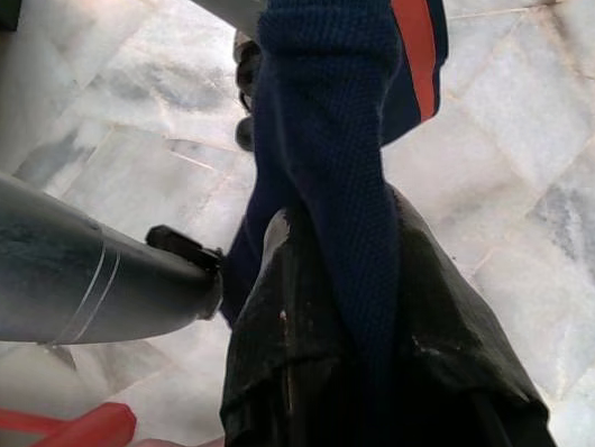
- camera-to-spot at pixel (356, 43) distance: 6.3 centimetres
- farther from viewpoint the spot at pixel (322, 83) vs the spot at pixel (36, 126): The spot at pixel (36, 126)
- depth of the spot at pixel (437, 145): 78.9 centimetres
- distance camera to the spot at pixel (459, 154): 78.4 centimetres
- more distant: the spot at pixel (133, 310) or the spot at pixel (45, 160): The spot at pixel (45, 160)
